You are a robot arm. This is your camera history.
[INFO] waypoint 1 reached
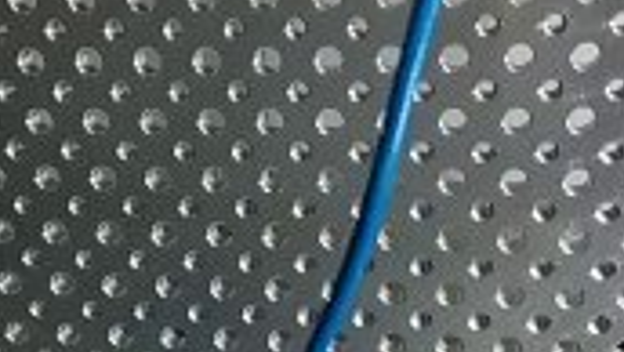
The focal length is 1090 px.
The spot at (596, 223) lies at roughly 36 centimetres from the camera.
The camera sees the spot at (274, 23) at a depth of 36 centimetres.
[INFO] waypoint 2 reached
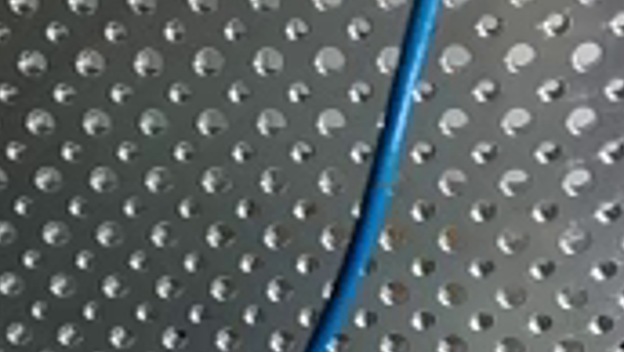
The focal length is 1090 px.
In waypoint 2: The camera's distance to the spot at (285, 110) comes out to 36 centimetres.
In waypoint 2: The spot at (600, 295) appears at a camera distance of 37 centimetres.
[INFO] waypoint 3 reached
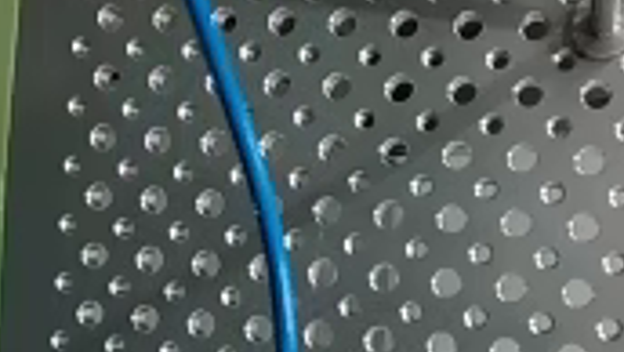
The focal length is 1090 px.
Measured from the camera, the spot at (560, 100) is 34 centimetres away.
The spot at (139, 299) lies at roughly 36 centimetres from the camera.
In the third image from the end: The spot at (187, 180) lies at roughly 38 centimetres from the camera.
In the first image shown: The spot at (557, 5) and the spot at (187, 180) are 13 centimetres apart.
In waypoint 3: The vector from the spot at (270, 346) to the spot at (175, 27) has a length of 11 centimetres.
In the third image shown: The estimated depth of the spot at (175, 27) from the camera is 37 centimetres.
